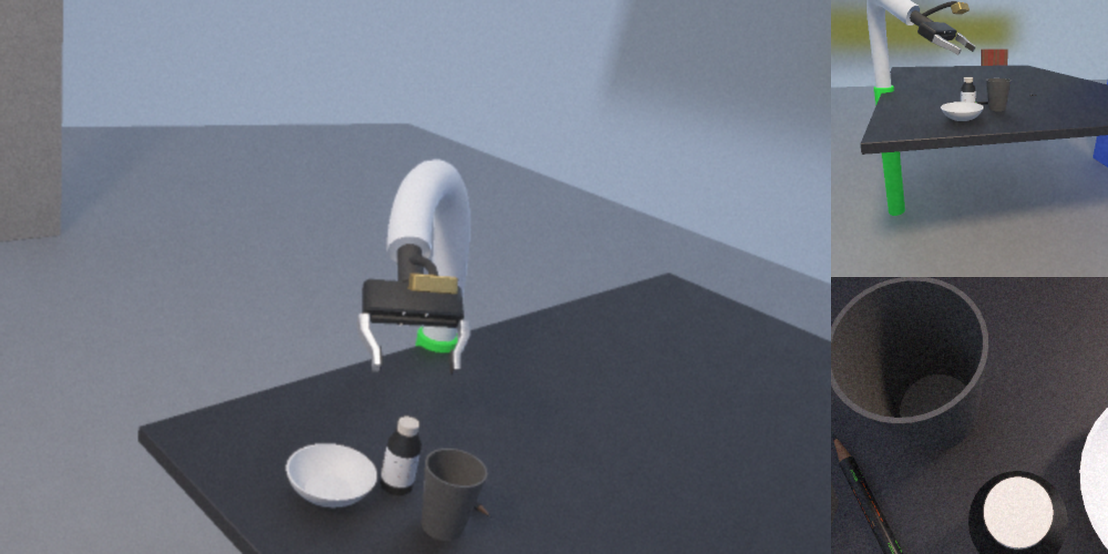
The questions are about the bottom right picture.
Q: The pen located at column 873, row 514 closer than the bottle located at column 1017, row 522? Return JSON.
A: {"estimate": false}
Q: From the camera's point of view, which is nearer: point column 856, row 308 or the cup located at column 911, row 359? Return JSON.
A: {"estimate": "point column 856, row 308"}
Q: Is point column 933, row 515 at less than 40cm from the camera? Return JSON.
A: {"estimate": true}
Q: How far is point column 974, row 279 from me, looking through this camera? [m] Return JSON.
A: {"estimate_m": 0.366}
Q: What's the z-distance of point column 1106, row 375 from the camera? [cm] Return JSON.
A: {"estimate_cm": 32.7}
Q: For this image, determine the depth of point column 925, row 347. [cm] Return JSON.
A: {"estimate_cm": 30.5}
